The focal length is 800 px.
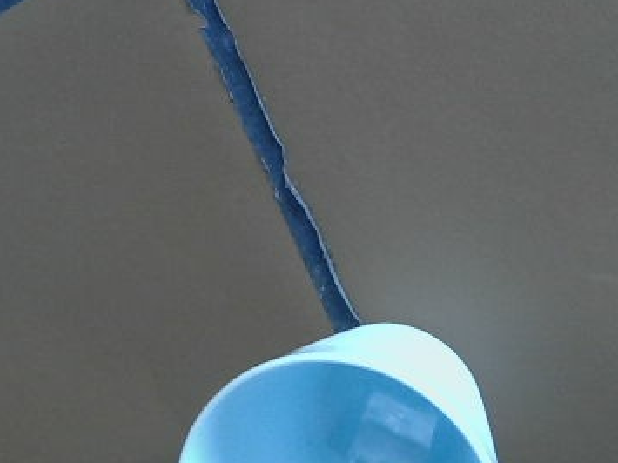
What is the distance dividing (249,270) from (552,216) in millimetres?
98

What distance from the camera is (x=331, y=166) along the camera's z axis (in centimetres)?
26.0

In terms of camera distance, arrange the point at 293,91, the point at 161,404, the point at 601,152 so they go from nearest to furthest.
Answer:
the point at 601,152 → the point at 293,91 → the point at 161,404

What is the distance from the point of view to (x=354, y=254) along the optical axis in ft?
0.855

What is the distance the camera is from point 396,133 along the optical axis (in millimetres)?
253

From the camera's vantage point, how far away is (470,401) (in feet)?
0.753

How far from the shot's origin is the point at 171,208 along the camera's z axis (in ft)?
0.902

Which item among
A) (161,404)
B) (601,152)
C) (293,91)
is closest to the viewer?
(601,152)

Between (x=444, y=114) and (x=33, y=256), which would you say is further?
(x=33, y=256)

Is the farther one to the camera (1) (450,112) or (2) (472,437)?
(1) (450,112)

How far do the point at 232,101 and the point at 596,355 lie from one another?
13.8 centimetres

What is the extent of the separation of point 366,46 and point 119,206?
102 millimetres

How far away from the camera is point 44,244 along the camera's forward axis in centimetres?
28.9

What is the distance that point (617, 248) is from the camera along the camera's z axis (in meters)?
0.241

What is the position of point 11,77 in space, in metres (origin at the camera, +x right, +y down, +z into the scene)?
(-0.108, -0.056, 0.286)

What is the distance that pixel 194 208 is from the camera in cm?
27.3

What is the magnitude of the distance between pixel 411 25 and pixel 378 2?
0.50 inches

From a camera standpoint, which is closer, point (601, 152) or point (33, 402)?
point (601, 152)

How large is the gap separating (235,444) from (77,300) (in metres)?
0.107

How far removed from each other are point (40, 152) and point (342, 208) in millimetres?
112

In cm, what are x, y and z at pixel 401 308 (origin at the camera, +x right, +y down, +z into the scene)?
(2.9, 2.5, 25.8)

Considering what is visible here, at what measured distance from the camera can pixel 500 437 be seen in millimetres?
255

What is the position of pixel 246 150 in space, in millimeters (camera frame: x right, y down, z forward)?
(-21, -27, 266)
